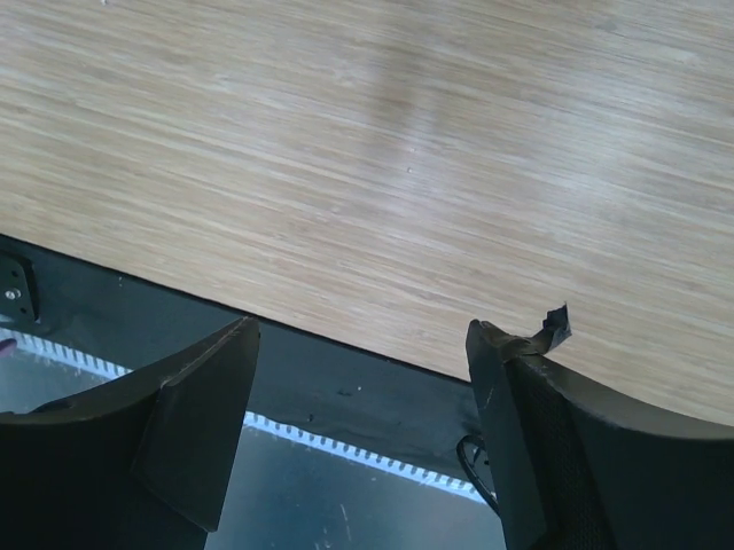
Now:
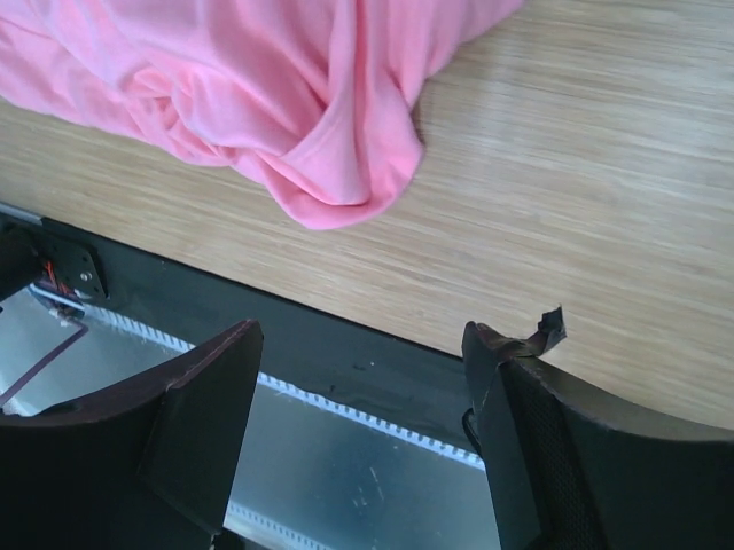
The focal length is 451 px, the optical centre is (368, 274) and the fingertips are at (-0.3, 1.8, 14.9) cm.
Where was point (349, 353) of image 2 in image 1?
[335, 378]
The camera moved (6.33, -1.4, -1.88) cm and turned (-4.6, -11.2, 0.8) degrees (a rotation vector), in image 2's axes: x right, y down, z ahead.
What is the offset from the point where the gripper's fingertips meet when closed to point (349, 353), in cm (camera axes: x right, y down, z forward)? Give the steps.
Same point in image 1: (335, 378)
Lens distortion: small
Without the rotation = (335, 378) rotated by (4.6, 11.2, -0.8) degrees = (425, 341)
Parallax in x = 425 - 349 = 76 px
Pixels from centre = 425 - 368 = 57 px
Depth = (focal length · move right - pixels from centre · move ahead) / parallax = (451 · 6.33 - 57 · (-1.88)) / 76 = (2854.83 - (-107.16)) / 76 = 2961.99 / 76 = 39.0 cm
Right of the camera = (x - centre x) · depth / focal length = (349 - 368) · 39.0 / 451 = -1.6 cm
Down from the camera = (y - centre y) · depth / focal length = (353 - 274) · 39.0 / 451 = 6.8 cm
From the fingertips = (right, down, depth) - fingertips = (-1.6, 6.8, 39.0) - (-0.3, 1.8, 14.9) = (-1.3, 5.0, 24.1) cm
Is that point where the fingertips would close? no
